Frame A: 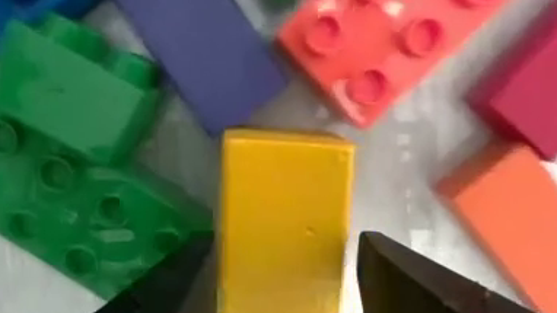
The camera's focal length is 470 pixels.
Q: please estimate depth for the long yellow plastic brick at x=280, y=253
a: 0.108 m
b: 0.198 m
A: a
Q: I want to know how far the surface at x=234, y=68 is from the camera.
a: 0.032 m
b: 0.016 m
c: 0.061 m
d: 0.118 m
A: d
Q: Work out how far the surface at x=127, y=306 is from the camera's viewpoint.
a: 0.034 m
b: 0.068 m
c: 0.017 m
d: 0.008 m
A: b
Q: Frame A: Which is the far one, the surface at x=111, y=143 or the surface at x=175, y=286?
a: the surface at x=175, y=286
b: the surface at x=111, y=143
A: b
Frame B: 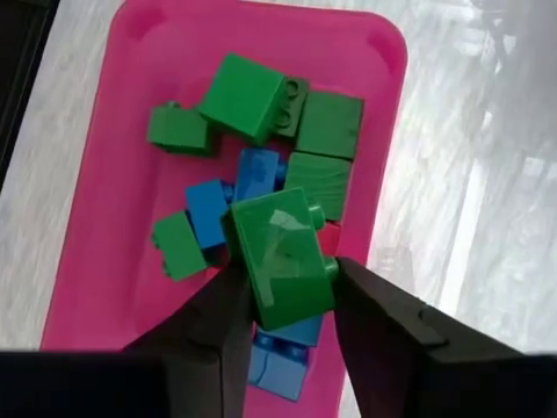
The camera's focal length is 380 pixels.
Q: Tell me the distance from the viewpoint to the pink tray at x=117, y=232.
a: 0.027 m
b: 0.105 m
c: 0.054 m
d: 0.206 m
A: d
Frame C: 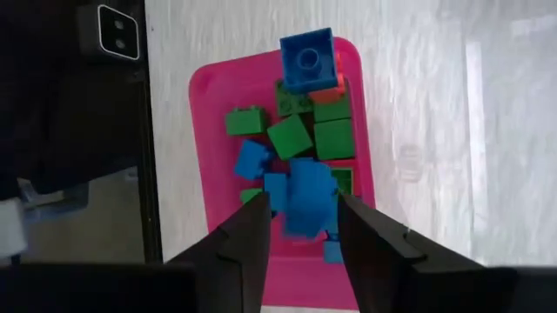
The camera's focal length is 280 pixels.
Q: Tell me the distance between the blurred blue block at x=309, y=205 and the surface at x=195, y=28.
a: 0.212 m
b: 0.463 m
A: a
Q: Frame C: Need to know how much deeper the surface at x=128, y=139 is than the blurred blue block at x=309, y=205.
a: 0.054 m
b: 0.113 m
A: b
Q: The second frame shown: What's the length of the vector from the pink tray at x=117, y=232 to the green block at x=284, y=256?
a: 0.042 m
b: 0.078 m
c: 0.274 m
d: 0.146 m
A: d
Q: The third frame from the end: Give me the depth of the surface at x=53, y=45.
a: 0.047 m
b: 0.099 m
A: b
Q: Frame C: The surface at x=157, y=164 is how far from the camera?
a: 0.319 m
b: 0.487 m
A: a
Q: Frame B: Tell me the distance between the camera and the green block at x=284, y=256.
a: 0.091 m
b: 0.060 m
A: a
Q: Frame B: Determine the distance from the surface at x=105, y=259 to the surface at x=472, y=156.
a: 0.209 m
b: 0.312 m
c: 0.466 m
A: a
